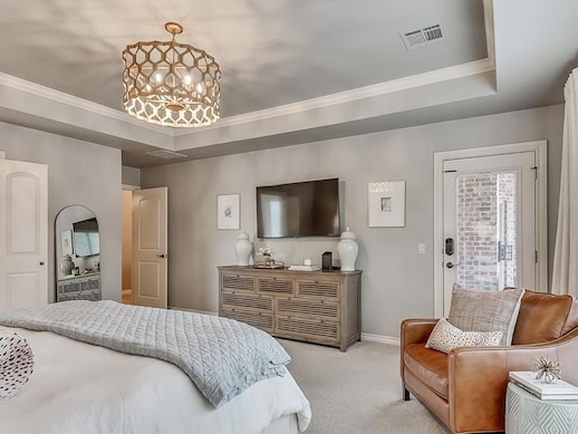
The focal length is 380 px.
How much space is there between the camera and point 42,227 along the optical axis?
411 cm

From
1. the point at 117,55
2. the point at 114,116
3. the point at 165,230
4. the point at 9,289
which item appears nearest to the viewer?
the point at 117,55

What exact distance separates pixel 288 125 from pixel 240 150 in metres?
1.08

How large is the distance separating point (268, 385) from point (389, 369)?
78.5 inches

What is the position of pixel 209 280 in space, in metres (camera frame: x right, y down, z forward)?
(-1.19, 0.95, 5.70)

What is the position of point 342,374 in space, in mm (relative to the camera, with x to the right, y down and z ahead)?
(462, 1374, 3309)

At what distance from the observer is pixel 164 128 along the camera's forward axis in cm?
518

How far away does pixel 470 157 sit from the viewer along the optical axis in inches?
156

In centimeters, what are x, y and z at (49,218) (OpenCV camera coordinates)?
(-275, 2, 439)

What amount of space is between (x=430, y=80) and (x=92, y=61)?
117 inches

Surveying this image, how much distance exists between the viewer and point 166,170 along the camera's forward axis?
6.20m

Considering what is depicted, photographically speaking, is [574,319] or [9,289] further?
[9,289]

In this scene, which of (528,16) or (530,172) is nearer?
(528,16)

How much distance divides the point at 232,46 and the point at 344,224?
2.41 metres

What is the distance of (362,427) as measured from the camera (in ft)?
7.80

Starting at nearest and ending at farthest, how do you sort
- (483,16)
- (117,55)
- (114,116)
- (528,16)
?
(528,16)
(483,16)
(117,55)
(114,116)

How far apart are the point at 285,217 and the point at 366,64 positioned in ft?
7.08

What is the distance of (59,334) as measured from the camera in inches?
75.0

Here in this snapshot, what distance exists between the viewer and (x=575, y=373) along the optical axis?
2037 millimetres

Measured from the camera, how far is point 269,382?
1820 millimetres

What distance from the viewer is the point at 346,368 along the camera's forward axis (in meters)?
3.45

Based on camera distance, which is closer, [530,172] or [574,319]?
[574,319]

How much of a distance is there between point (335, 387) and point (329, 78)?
2.74 m
